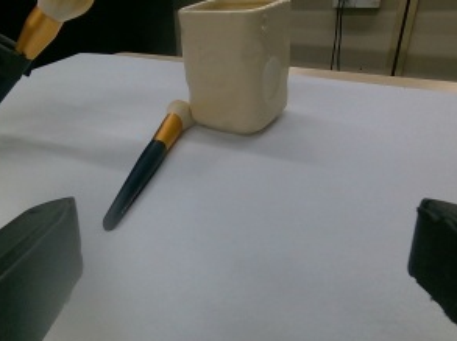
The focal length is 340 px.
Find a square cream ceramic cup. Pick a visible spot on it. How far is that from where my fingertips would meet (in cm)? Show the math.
Where the fingertips would meet: at (239, 206), depth ≈ 11.2 cm
Square cream ceramic cup: at (234, 30), depth ≈ 26.4 cm
Forward = object depth − fingertip depth = 26.4 − 11.2 = 15.2 cm
Right of the fingertips ≈ 0.8 cm
Down from the fingertips ≈ -12.8 cm
Distance = √(forward² + right² + down²) = √(15.2² + 0.8² + (-12.8)²) = 19.9 cm
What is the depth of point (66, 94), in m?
0.474
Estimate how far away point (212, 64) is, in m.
0.291
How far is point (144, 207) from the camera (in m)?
0.246
